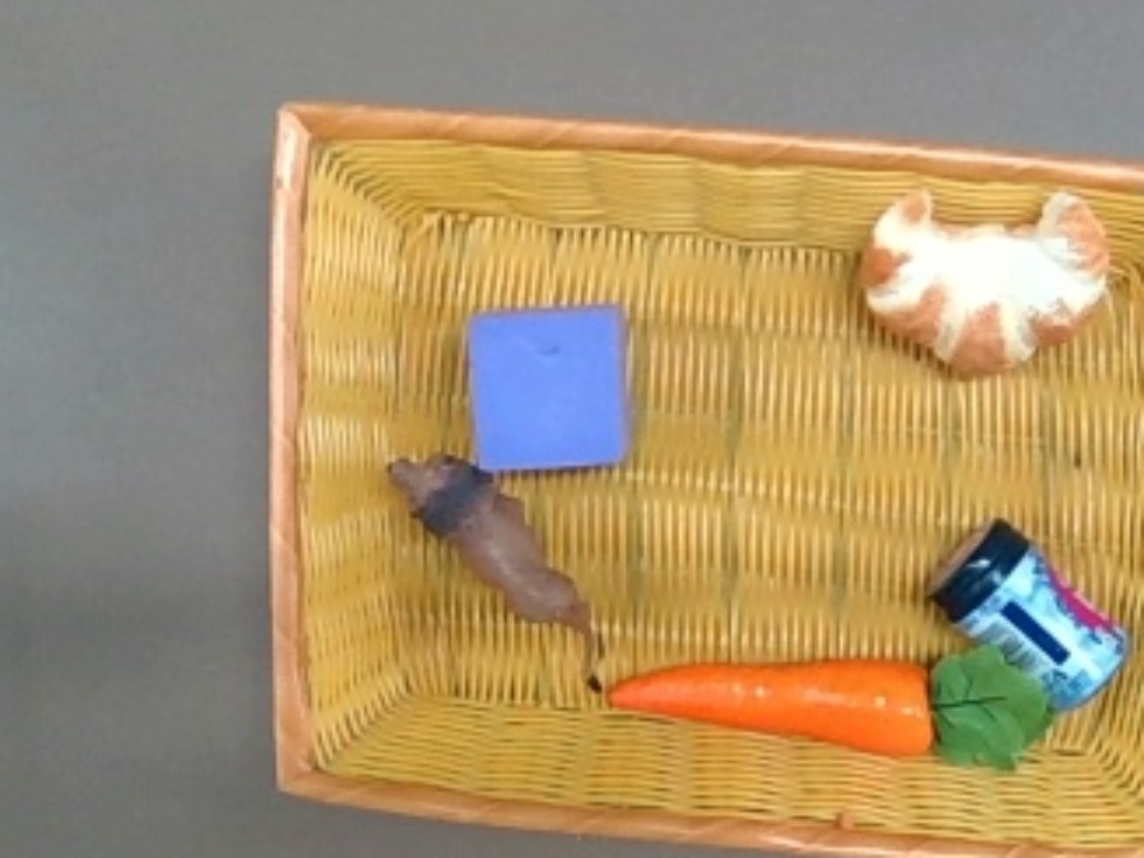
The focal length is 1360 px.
To guard the purple cube located at (547,369) against a sideways collision with the tan croissant toy, on which side of the purple cube located at (547,369) should a bumper go, left or right?
right

If someone at the camera is told to take the rightmost of the two, which do they pick, the purple cube located at (547,369) or the tan croissant toy?
the tan croissant toy

For someone facing the lens head-on, which arm, left or right, could reach the basket located at (809,464) without crossing their body?
left

